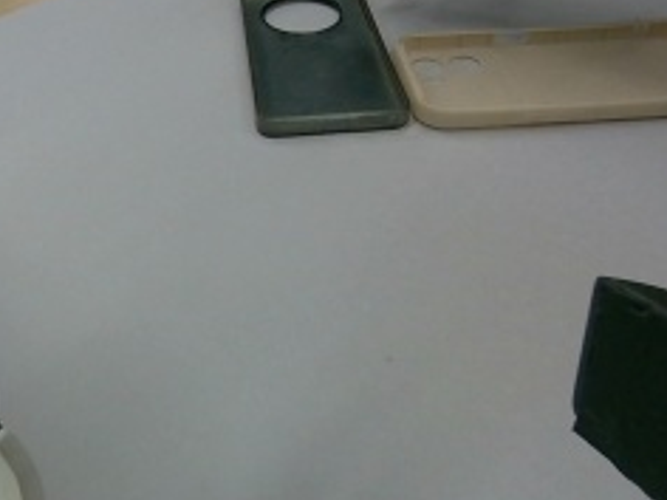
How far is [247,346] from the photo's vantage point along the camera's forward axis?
221mm

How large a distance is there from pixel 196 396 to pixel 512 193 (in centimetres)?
17.2

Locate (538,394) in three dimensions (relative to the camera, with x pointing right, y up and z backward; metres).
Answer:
(0.067, -0.048, -0.219)

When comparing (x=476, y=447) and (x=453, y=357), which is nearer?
(x=476, y=447)

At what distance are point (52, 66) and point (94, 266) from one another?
178 mm

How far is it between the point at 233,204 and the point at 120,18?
0.210m

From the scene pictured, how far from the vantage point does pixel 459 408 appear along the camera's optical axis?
0.696 feet

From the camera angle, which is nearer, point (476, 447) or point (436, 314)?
point (476, 447)

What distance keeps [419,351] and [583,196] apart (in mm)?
122

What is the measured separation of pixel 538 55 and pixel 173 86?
0.694 ft

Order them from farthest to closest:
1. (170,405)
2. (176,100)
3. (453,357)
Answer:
(176,100) > (453,357) > (170,405)

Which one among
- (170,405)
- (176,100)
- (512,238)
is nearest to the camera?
(170,405)

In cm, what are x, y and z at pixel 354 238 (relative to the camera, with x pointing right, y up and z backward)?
(0.8, 0.5, -26.6)

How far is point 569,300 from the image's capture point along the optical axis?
25.1 centimetres

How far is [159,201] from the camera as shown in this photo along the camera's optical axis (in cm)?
27.3

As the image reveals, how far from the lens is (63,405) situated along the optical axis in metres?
0.196

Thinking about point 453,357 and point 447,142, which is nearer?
point 453,357

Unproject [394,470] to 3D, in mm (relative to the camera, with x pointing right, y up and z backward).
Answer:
(18, -68, -194)

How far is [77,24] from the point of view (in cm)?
39.2

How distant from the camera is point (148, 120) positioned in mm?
318

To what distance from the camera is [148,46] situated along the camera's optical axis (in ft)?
1.229

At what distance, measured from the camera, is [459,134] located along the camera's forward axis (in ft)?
1.068

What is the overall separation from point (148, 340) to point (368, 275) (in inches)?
3.57
